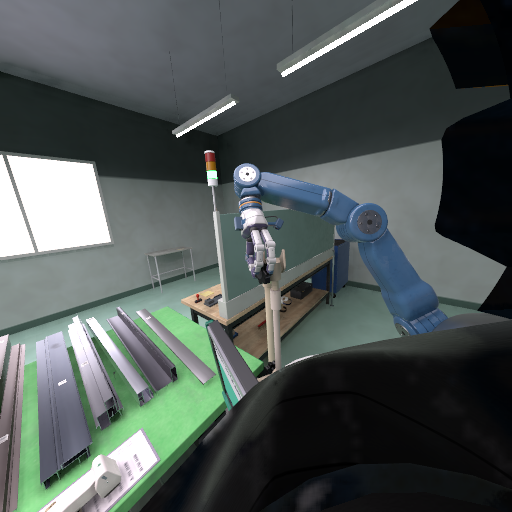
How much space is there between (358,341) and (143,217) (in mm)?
4543

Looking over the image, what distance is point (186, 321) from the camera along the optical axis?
4.788 ft

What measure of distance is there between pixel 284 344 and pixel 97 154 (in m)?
4.520

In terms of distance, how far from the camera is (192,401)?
83.5cm

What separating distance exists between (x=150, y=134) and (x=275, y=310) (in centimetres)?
512.3

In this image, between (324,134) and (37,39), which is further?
(324,134)

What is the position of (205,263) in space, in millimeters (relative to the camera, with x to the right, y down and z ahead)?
(-1453, 216, 5568)

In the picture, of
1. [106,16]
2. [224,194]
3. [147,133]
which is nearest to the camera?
[106,16]

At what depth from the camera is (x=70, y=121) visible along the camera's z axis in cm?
322.1

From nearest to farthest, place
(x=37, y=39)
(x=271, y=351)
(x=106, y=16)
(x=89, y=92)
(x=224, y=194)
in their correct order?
(x=271, y=351) → (x=106, y=16) → (x=37, y=39) → (x=89, y=92) → (x=224, y=194)

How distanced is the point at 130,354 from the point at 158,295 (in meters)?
3.264

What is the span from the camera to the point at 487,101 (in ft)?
7.808

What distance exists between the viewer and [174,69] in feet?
9.295

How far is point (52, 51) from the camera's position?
2405mm

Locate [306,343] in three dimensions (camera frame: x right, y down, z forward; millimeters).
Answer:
(621, 1075, 2378)

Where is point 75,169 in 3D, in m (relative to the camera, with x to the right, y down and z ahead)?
(-3.066, -1.469, 3.287)

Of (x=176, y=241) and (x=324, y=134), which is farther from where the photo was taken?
(x=176, y=241)

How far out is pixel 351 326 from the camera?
2651mm

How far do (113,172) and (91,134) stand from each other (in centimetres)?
64.5

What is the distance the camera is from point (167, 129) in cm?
439.7

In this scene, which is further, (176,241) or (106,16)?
(176,241)

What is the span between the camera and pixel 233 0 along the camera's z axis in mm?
1955

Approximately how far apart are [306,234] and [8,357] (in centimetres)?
252.6
